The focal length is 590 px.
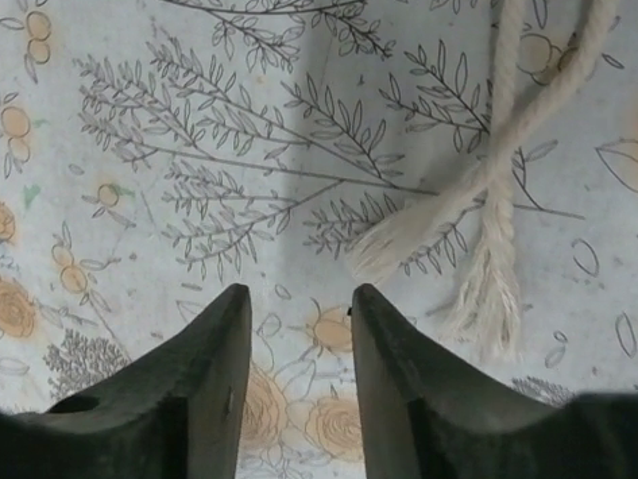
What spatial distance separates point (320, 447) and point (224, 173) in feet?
0.34

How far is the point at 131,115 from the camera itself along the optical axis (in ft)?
0.60

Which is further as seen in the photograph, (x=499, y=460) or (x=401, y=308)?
(x=401, y=308)

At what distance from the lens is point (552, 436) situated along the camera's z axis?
41mm

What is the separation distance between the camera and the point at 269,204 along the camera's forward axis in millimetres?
179

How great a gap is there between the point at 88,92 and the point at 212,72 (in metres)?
0.05

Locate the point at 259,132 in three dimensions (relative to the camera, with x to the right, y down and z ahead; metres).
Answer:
(-0.018, -0.032, 0.172)

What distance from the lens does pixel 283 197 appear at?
0.580ft

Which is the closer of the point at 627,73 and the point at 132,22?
the point at 627,73

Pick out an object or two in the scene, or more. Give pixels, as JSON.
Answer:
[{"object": "cream cord", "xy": [499, 155]}]

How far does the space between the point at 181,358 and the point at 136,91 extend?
113mm

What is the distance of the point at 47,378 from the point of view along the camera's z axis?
0.808ft

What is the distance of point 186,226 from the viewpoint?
0.19 m

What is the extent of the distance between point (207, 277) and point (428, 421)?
13.7 cm

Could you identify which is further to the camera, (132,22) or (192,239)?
(192,239)

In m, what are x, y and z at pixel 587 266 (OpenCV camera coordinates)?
(0.070, 0.007, 0.155)

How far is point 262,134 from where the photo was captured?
0.17 metres

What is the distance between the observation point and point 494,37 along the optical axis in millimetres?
141
